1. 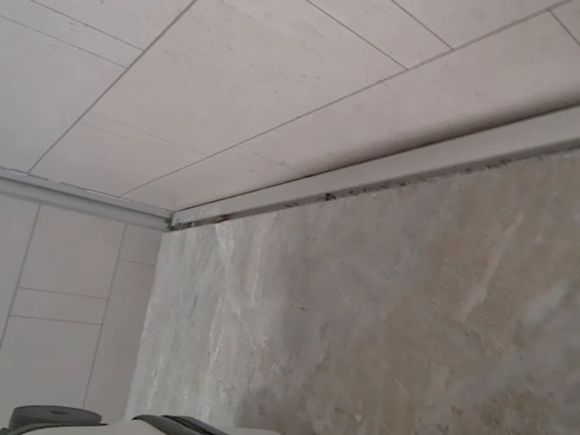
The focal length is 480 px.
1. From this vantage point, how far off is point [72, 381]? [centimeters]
81.1 cm
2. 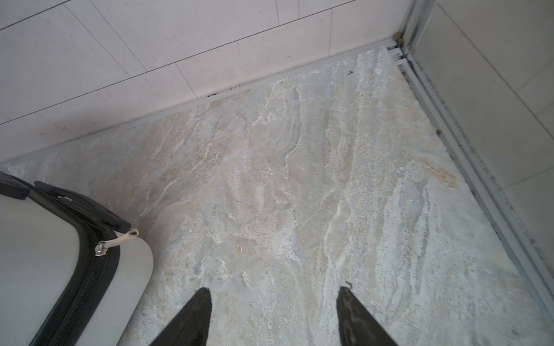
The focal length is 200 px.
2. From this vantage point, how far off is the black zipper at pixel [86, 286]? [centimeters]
19.3 cm
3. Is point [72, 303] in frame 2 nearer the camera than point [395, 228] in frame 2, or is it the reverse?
Point [72, 303] in frame 2
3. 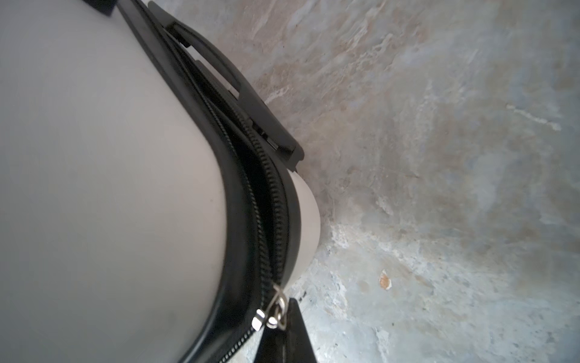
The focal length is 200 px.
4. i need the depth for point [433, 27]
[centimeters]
14.8 cm
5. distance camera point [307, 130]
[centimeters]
18.8 cm
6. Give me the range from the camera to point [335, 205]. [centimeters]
17.0 cm
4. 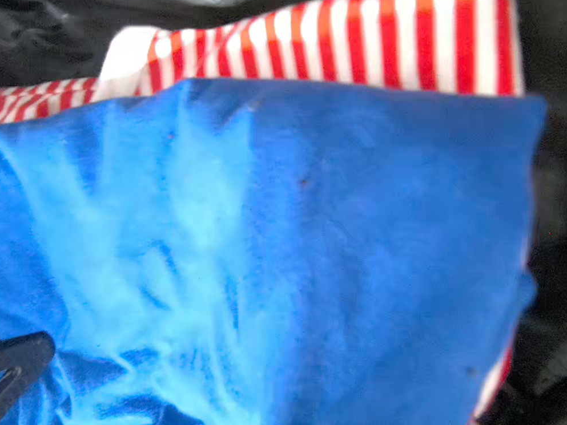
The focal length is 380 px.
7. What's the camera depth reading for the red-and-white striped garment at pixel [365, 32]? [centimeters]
10.8 cm
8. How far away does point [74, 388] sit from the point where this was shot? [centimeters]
16.5 cm
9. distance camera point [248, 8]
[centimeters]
12.7 cm
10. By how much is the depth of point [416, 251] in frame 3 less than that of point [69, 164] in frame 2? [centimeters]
29.7 cm
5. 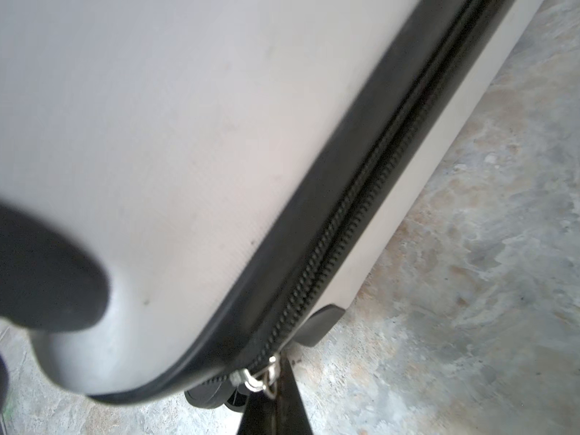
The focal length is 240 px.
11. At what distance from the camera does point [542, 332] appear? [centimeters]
13.4 cm
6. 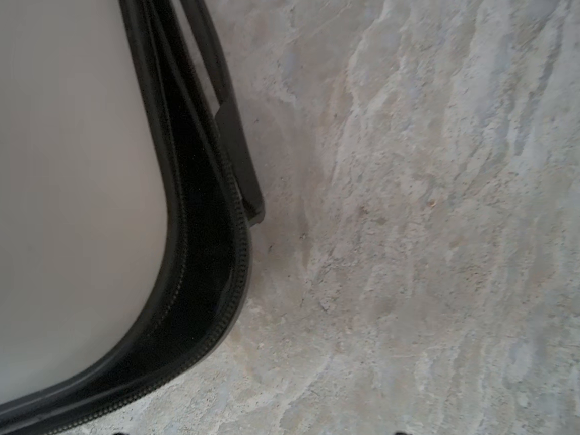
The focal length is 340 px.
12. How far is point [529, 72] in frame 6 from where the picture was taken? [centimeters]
26.2 cm
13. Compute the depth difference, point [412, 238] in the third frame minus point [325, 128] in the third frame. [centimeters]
-3.7 cm
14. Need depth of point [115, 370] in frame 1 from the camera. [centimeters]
83.4 cm
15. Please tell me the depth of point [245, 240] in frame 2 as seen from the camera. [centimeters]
30.5 cm
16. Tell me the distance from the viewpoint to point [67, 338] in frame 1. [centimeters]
81.2 cm
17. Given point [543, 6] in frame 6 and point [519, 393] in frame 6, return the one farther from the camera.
Point [543, 6] in frame 6
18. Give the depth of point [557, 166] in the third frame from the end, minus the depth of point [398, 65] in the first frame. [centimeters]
-21.2 cm
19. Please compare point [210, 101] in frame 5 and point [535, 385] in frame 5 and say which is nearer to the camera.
Point [210, 101] in frame 5
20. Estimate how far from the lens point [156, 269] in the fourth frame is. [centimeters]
12.8 cm
